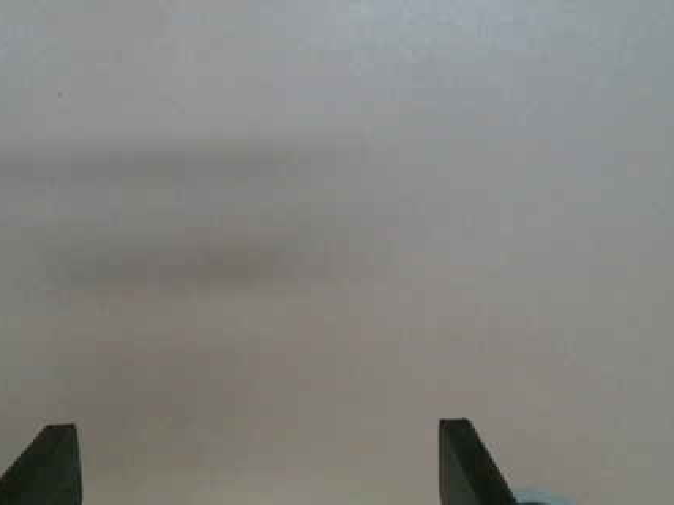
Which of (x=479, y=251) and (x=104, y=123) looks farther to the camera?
(x=479, y=251)

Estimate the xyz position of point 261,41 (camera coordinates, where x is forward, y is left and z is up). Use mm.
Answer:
(530, 68, 188)

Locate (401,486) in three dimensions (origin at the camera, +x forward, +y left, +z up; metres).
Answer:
(0.672, -0.068, -0.247)

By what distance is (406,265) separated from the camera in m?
0.596

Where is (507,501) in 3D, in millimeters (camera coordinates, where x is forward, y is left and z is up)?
(118, -31, -46)

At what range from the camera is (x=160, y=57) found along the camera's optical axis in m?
0.532

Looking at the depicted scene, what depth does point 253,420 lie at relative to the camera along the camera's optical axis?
2.122 feet

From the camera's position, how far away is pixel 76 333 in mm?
615

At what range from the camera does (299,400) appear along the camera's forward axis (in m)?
0.639

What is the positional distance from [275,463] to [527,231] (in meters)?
0.354

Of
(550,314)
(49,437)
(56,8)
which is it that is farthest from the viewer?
(550,314)

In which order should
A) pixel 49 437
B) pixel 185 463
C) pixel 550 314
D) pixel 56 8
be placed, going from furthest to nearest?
pixel 185 463 > pixel 550 314 > pixel 56 8 > pixel 49 437

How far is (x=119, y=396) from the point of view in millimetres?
638

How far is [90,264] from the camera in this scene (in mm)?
592

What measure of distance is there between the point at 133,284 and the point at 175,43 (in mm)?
238

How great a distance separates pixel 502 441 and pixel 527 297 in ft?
0.521

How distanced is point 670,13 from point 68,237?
0.587m

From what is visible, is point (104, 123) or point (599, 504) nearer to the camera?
point (104, 123)

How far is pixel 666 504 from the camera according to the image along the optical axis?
26.73 inches

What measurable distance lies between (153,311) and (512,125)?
387mm

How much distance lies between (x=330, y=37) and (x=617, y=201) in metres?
0.306

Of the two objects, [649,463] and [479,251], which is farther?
[649,463]

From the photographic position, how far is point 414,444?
0.656m
